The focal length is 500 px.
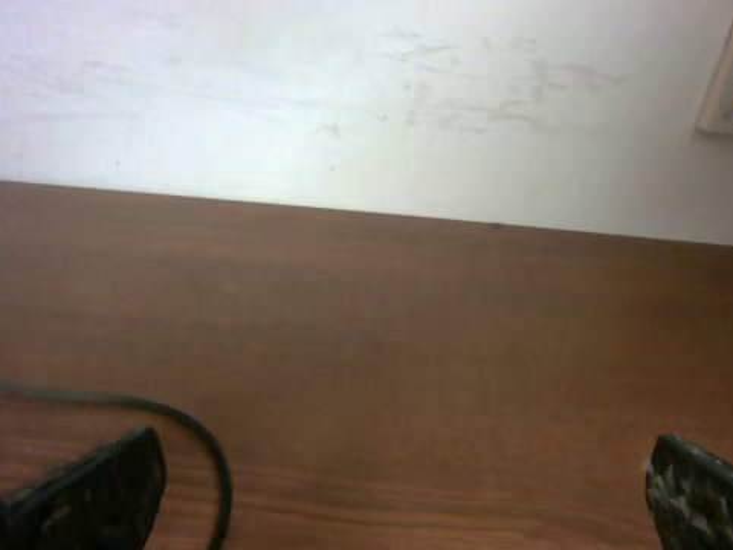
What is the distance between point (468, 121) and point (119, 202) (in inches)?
16.70

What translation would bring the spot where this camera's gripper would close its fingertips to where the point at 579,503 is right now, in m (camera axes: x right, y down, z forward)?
(0.115, 0.098, 0.182)

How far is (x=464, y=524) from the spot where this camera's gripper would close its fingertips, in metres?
0.20

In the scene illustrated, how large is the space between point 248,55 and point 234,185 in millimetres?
155

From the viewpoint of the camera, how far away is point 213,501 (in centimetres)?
27.5

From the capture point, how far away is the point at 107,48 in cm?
56.6

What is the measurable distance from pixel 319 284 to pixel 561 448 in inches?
10.11

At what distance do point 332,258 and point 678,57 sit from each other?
433 millimetres

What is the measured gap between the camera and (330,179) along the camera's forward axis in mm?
616

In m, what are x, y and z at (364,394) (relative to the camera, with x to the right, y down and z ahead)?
(-0.001, 0.084, 0.349)

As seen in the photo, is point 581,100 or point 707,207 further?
point 707,207

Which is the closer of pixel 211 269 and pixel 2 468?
pixel 2 468

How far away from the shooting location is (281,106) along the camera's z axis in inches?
22.76

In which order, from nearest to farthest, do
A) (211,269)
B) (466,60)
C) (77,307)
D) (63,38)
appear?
(77,307), (211,269), (466,60), (63,38)

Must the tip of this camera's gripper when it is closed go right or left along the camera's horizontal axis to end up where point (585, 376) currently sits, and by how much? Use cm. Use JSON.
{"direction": "right", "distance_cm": 16.3}

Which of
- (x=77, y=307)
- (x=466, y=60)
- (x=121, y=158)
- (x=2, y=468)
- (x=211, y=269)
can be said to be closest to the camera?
(x=2, y=468)

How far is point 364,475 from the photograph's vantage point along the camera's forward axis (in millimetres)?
291

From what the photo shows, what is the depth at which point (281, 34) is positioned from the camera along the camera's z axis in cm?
54.0

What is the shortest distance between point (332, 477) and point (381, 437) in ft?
0.14

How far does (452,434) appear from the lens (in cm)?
32.0

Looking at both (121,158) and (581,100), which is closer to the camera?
(581,100)

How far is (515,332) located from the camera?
42.0 cm

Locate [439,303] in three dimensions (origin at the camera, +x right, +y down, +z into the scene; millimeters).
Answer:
(68, 26, 457)

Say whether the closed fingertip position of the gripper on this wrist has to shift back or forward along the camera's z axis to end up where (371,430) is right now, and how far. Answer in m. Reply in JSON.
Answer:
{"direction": "forward", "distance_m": 0.227}

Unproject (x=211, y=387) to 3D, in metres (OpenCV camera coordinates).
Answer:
(-0.106, 0.077, 0.351)

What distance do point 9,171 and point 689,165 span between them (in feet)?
2.74

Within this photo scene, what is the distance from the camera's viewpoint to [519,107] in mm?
551
